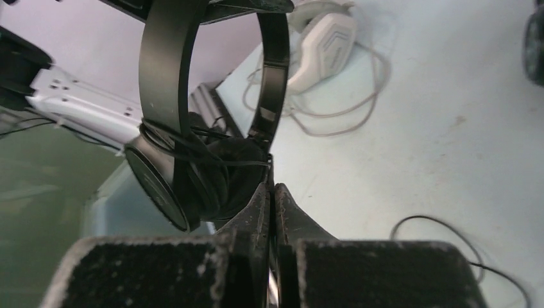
**Out of the point at column 328, row 90 and the point at column 463, row 203, which one is the farther away?**
As for the point at column 328, row 90 and the point at column 463, row 203, the farther away is the point at column 328, row 90.

**Report the depth value at the white headphones at column 321, row 38. [inches] Round it.**
The picture puts the white headphones at column 321, row 38 at a depth of 18 inches.

**Where along the depth axis is the point at column 484, row 138, counting from the camera? [inches] Round it.**
The picture puts the point at column 484, row 138 at a depth of 13 inches.

**Am I right that the point at column 481, row 105 is closer to the camera than the point at column 323, row 271, or not? (yes/no)**
No.

